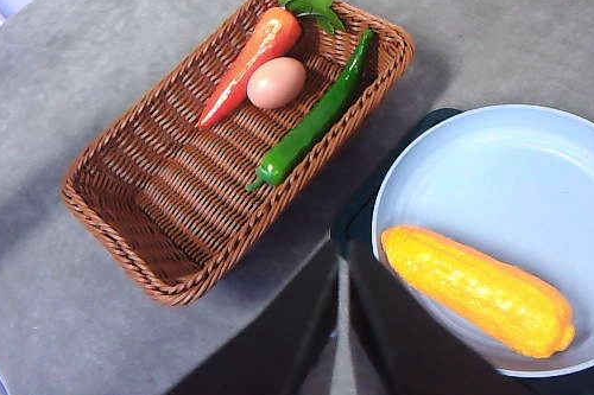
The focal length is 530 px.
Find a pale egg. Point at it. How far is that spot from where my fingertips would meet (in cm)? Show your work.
Where the fingertips would meet: at (345, 254), depth: about 12.3 cm
Pale egg: at (277, 81), depth: about 49.0 cm
Ahead = object depth - fingertip depth = 49.0 - 12.3 = 36.7 cm
Right of the fingertips: about -5.9 cm
Down from the fingertips: about -7.1 cm
Total distance = sqrt(ahead^2 + right^2 + down^2) = sqrt(36.7^2 + (-5.9)^2 + (-7.1)^2) = 37.8 cm
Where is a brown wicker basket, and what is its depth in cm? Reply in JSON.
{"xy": [156, 186], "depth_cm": 50.5}
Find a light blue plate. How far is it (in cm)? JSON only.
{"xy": [534, 186], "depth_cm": 40.9}
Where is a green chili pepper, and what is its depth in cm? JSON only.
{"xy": [279, 160], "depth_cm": 43.8}
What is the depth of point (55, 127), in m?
0.60
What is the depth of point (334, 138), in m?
0.42
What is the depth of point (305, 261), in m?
0.43
